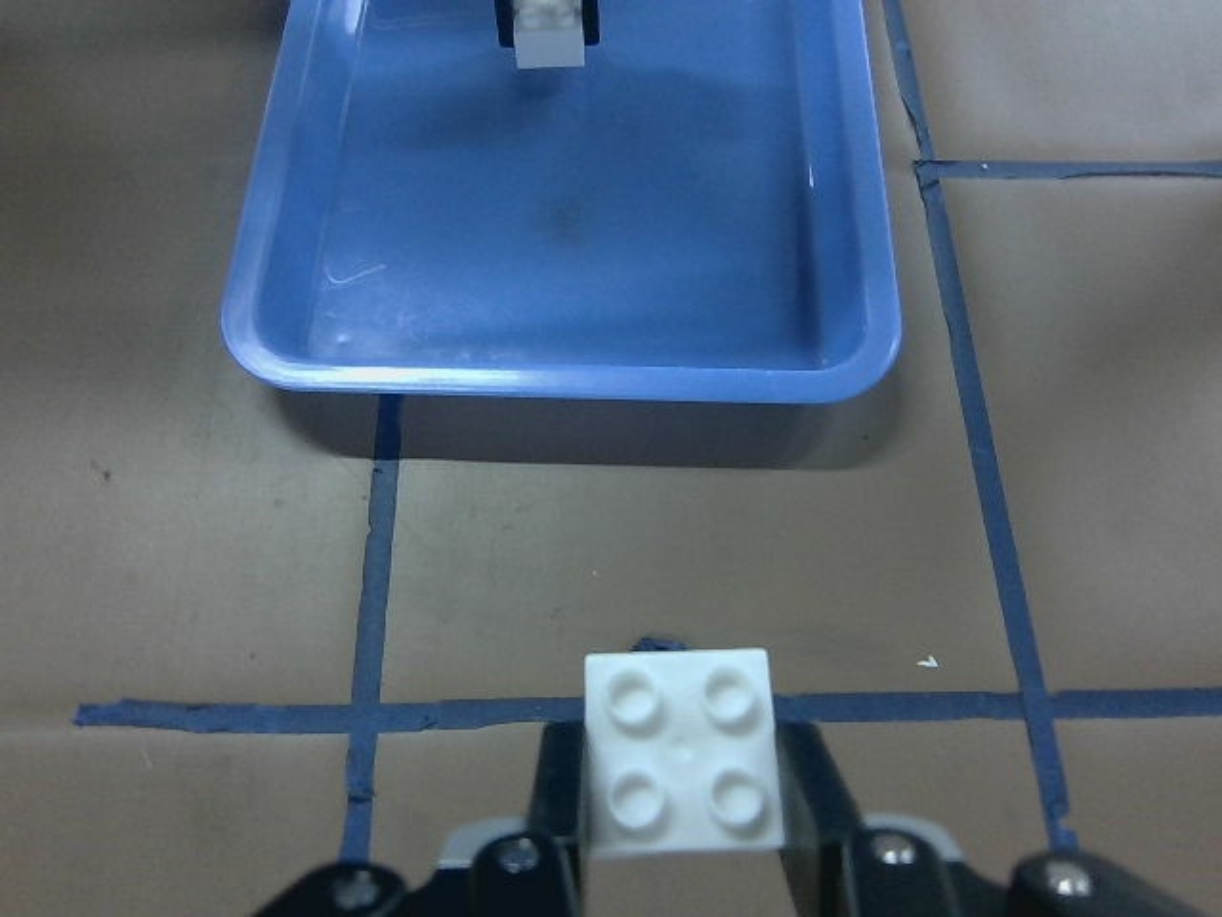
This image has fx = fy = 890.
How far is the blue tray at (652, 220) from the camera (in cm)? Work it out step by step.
Physical size ≈ 26.2 cm
Edges: (247, 201), (884, 201)
Size in pixels = 884 − 247 = 637 px
Distance = focal length × physical size ÷ size in pixels = 890 × 26.2 ÷ 637 = 36.6 cm
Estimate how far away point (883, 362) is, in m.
0.332
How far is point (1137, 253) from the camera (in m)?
0.394
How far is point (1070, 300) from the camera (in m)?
0.384
